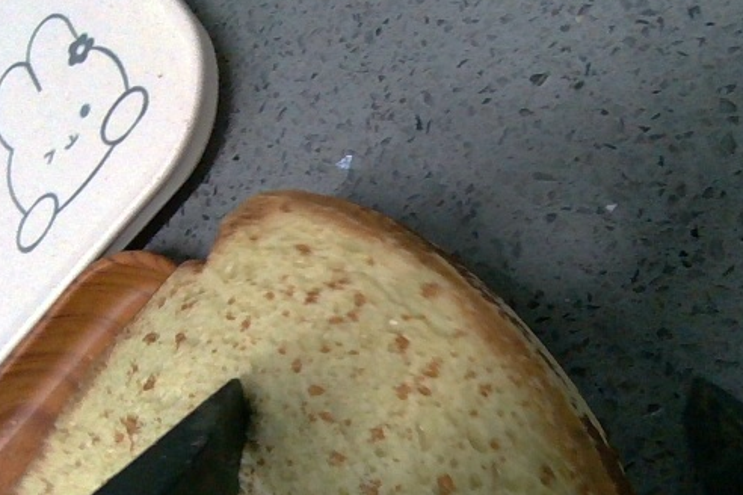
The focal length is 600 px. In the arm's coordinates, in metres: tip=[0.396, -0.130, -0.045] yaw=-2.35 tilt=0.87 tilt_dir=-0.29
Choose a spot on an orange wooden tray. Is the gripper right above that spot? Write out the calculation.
Orange wooden tray: at (0, 429)
Going straight down, the gripper lands at: (456, 396)
Gap right in the picture ≈ -0.154 m
Gap up in the picture ≈ -0.012 m
Picture right, in the arm's axes = (cos(yaw), sin(yaw)) = (cos(-2.35), sin(-2.35)) = (-0.703, -0.711)
Picture up, in the arm's axes = (-sin(yaw), cos(yaw)) = (0.711, -0.703)
Move = gap right × picture right + gap up × picture up = -0.154 × (-0.703, -0.711) + (-0.012) × (0.711, -0.703) = (0.100, 0.118) m
Goal = tip + move = (0.396, -0.130) + (0.100, 0.118) = (0.496, -0.012) m
Length of the move = √(0.100² + 0.118²) = 0.155 m
Lined up (within 0.02 m)? 0.155 ≥ 0.02, so no
